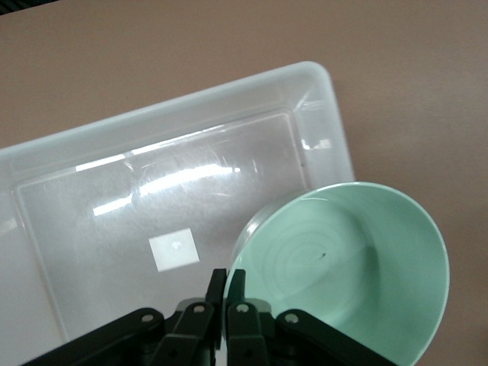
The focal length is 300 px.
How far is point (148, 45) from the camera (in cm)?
29.1
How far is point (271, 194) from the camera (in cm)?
29.8
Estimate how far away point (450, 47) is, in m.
0.287
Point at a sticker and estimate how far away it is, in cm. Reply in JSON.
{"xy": [173, 249], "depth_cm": 30.4}
